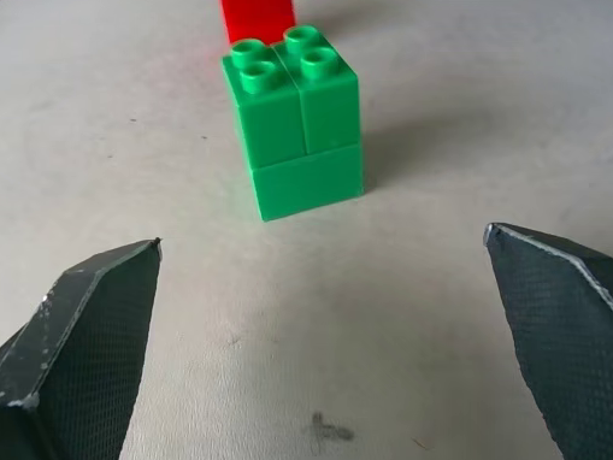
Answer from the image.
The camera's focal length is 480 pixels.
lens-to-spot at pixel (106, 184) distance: 7 inches.
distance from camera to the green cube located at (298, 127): 5 inches.
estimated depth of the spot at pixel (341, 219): 6 inches.
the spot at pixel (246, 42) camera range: 6 inches.
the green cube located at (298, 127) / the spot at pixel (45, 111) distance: 6 inches.
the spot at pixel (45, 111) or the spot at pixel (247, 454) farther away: The spot at pixel (45, 111).
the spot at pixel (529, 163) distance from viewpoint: 6 inches.
